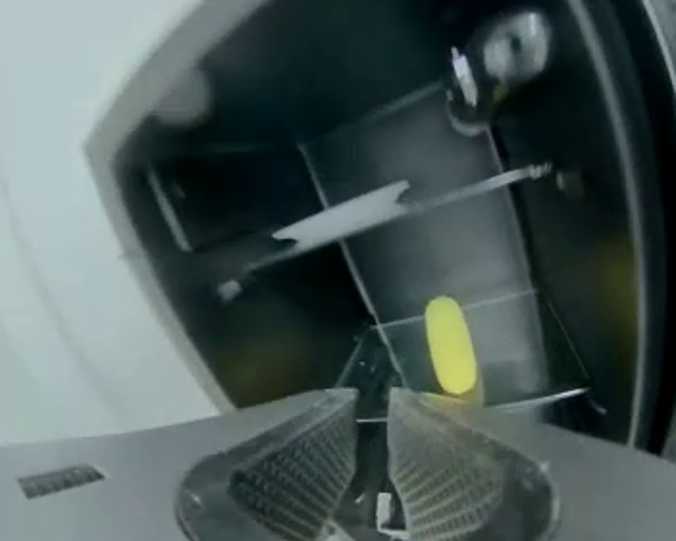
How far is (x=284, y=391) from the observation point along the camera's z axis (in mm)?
330

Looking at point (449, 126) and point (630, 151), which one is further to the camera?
point (449, 126)

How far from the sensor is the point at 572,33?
0.079 m

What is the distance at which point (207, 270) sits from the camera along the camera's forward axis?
0.921 ft

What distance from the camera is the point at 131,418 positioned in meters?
0.537

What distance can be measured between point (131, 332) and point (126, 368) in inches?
3.06

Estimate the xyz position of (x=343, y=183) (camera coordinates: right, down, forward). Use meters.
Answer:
(0.008, -0.142, 0.466)

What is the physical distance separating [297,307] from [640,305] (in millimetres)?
348

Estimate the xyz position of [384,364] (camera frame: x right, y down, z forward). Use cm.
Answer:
(8.2, 17.5, 52.2)

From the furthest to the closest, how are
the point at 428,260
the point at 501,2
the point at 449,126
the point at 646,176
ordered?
1. the point at 428,260
2. the point at 449,126
3. the point at 501,2
4. the point at 646,176

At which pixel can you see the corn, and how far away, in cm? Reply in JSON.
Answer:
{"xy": [447, 345], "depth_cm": 30.8}

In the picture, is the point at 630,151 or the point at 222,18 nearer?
the point at 630,151

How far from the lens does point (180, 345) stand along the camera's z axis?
25.7cm

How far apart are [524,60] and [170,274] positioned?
308mm

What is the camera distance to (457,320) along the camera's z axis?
34.2cm

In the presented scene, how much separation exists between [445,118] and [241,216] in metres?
0.305

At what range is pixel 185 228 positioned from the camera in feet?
0.875

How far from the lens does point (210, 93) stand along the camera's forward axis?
195 millimetres
